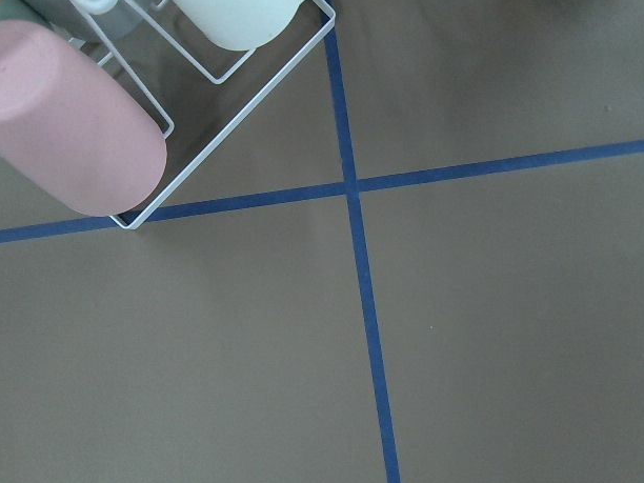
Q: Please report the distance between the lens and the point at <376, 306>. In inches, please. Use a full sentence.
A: Measured from the camera, the point at <376, 306> is 15 inches away.
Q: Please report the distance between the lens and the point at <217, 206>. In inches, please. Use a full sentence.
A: Measured from the camera, the point at <217, 206> is 15 inches away.
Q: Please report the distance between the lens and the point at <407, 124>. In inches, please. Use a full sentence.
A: Measured from the camera, the point at <407, 124> is 15 inches away.
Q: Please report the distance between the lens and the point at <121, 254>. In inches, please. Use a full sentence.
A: Measured from the camera, the point at <121, 254> is 15 inches away.
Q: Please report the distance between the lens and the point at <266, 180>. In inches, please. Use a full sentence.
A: Measured from the camera, the point at <266, 180> is 15 inches away.
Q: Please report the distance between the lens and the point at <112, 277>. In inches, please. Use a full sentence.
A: Measured from the camera, the point at <112, 277> is 15 inches away.
